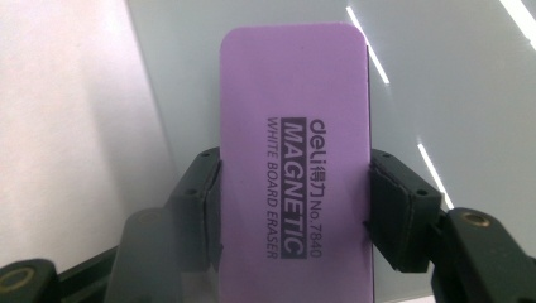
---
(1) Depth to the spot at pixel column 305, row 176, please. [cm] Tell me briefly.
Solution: It's about 7.8 cm away.
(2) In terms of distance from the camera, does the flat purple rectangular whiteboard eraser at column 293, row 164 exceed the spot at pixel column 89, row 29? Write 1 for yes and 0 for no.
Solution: 0
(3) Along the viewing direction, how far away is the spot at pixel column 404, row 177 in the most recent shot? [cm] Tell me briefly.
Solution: Approximately 7.2 cm.
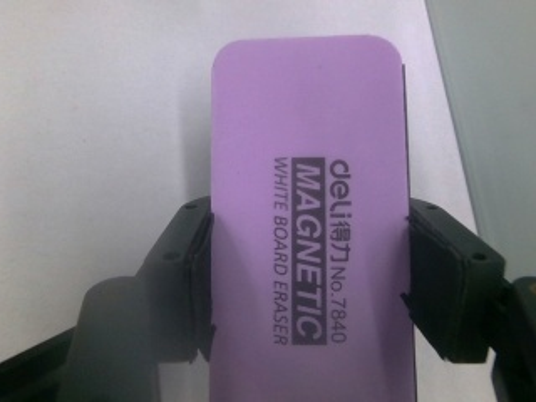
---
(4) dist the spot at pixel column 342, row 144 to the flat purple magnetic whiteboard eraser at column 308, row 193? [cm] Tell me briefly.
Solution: Close to 1.3 cm.
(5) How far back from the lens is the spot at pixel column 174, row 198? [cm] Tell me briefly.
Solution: Estimated at 12.5 cm.
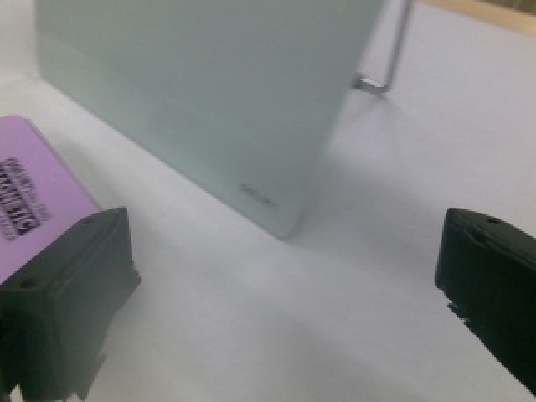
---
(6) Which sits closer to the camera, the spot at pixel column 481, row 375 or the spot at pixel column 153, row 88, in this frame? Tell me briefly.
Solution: the spot at pixel column 481, row 375
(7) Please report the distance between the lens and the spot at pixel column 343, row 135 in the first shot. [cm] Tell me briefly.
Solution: It's roughly 7.8 cm from the lens.
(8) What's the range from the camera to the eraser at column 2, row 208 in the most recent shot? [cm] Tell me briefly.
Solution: Roughly 14.0 cm.
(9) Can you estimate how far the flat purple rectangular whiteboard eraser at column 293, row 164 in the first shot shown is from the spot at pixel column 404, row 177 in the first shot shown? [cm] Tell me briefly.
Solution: Looks like 3.0 cm.
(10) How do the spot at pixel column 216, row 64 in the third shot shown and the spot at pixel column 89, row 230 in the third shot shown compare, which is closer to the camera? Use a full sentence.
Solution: The spot at pixel column 89, row 230 in the third shot shown is the nearer one.
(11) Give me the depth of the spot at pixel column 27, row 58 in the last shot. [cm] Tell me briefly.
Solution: Looks like 25.9 cm.
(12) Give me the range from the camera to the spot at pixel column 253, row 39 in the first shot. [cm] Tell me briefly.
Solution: It's about 8.1 cm away.
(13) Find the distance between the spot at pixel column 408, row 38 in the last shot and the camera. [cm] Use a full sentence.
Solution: The spot at pixel column 408, row 38 in the last shot sits about 30.2 cm away.
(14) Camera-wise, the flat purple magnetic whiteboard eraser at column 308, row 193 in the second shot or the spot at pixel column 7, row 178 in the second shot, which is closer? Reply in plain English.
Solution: The flat purple magnetic whiteboard eraser at column 308, row 193 in the second shot.
